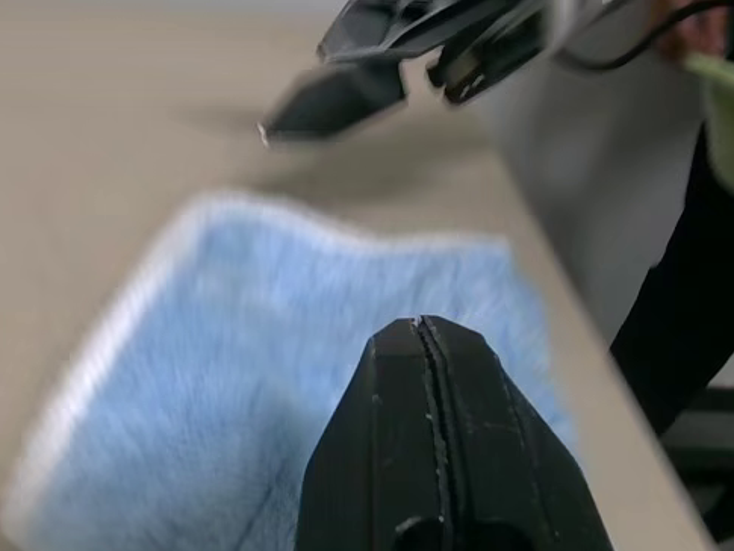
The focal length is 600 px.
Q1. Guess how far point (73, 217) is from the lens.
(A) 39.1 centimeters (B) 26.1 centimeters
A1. B

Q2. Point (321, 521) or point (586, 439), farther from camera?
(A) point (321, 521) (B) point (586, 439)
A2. B

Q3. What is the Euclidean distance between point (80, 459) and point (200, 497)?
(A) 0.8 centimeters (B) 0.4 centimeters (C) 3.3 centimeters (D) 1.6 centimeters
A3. C

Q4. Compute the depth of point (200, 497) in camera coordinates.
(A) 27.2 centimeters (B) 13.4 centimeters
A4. B

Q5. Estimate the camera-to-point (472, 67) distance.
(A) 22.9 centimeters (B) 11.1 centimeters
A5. A

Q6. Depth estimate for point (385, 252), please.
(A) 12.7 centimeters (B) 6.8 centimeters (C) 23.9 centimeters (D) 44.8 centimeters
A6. C

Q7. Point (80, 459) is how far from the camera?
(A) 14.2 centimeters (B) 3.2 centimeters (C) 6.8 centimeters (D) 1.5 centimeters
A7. A

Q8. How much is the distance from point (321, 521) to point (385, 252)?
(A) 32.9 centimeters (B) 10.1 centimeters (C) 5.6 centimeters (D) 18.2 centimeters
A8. D

